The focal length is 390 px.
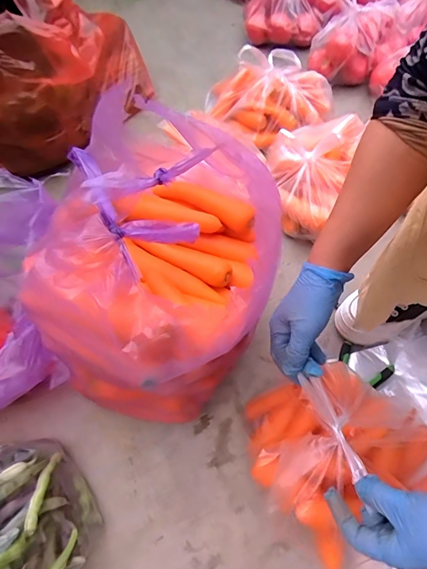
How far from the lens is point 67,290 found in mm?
335

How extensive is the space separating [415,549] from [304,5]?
108.4cm

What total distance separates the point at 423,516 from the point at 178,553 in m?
0.331

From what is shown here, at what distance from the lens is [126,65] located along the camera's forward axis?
2.865 feet

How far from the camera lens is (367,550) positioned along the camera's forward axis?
31.7cm

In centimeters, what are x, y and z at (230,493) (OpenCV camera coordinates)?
(2.8, 28.2, 51.8)

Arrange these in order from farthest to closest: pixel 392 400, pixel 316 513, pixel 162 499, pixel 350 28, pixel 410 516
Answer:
1. pixel 350 28
2. pixel 162 499
3. pixel 392 400
4. pixel 316 513
5. pixel 410 516

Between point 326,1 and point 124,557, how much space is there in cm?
115.9

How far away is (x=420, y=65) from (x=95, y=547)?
64.2cm

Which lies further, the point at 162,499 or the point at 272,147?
the point at 272,147

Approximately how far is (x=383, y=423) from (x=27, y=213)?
1.785 feet

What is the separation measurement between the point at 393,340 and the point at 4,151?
2.403 feet

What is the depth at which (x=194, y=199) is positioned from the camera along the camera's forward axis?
482mm

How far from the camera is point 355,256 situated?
39.8 cm

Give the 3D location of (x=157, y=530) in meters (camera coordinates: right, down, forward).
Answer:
(-0.067, 0.317, 0.508)

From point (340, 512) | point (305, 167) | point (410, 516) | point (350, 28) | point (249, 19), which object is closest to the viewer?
point (410, 516)

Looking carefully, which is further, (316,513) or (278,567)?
(278,567)

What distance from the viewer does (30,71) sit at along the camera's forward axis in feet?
2.094

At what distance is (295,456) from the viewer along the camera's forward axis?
41.2cm

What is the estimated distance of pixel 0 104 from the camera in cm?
67.8

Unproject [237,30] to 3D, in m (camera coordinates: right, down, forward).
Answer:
(0.072, -0.656, 1.000)

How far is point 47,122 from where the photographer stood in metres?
0.708
